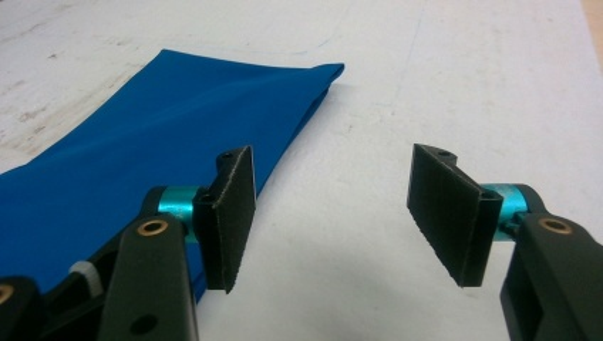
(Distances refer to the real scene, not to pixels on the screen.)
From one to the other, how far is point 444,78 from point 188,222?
206 mm

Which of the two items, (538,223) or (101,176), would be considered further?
(101,176)

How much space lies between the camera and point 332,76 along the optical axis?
217mm

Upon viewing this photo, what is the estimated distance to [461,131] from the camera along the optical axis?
7.16 inches

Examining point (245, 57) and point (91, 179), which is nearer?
point (91, 179)

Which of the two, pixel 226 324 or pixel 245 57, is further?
pixel 245 57

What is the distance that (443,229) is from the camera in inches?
3.37

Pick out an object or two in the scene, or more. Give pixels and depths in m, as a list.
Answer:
- cloth (142, 134): 0.210 m

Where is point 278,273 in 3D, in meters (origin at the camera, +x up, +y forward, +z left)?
(-0.047, 0.141, 0.010)

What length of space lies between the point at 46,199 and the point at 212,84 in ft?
0.439

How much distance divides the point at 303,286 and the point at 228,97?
0.145 m

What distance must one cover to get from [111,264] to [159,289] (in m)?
0.024

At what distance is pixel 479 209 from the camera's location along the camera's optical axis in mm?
71

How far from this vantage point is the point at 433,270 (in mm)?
132

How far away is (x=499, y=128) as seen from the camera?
0.588ft

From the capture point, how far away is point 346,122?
0.659 ft

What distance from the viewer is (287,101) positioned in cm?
20.6

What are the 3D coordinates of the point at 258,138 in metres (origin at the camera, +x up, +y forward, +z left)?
(0.020, 0.193, 0.027)
